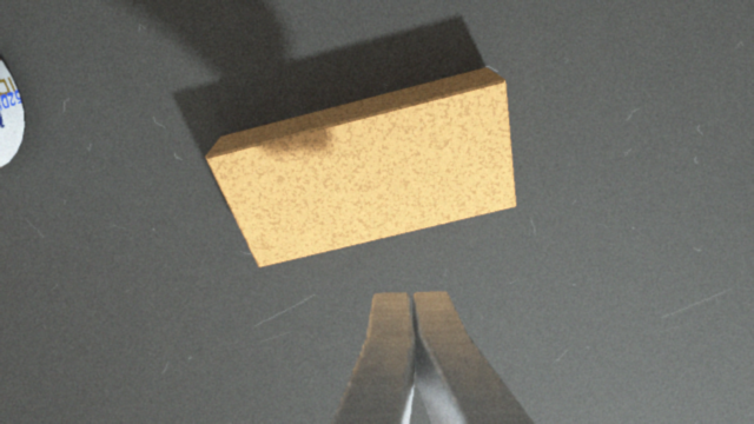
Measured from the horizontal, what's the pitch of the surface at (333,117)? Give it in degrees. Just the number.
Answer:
90
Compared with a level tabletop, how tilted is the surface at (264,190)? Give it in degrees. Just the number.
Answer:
0
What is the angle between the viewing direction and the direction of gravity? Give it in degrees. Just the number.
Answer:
30
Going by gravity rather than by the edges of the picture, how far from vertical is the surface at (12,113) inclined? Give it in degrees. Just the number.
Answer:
0
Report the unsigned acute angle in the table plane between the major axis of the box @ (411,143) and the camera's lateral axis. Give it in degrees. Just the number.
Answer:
14
